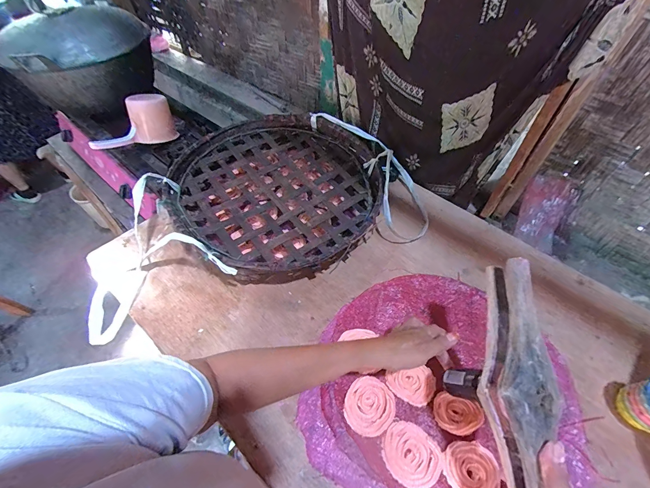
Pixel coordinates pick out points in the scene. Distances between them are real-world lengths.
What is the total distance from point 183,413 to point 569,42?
2.181 feet

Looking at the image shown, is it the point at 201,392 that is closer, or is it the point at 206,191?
the point at 201,392

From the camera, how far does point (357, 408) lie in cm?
46.0

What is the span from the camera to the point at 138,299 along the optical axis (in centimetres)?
56.9

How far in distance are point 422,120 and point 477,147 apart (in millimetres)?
131

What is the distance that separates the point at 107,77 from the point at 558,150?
1380 mm

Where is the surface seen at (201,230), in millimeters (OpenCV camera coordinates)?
(-248, -27, 609)

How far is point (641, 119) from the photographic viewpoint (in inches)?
20.95

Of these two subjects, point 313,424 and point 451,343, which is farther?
point 313,424

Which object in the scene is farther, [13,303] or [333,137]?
[13,303]

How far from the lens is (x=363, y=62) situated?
64.7 cm

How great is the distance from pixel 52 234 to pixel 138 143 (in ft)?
4.705

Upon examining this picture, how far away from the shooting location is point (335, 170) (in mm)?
719

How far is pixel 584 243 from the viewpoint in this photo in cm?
69.6

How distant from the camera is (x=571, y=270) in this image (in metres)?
0.594

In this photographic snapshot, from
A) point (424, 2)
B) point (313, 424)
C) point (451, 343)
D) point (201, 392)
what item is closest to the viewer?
point (201, 392)

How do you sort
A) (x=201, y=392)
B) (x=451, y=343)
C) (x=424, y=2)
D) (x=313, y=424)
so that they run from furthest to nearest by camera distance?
1. (x=424, y=2)
2. (x=313, y=424)
3. (x=451, y=343)
4. (x=201, y=392)

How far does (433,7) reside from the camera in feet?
1.678

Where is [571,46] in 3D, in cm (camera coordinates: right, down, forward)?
(34.8, -27.8, 42.9)

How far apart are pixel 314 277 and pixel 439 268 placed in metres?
0.254

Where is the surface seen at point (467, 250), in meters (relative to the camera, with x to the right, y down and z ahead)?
(0.294, 0.014, 0.629)

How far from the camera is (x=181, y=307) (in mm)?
564

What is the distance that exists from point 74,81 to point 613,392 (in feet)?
5.784
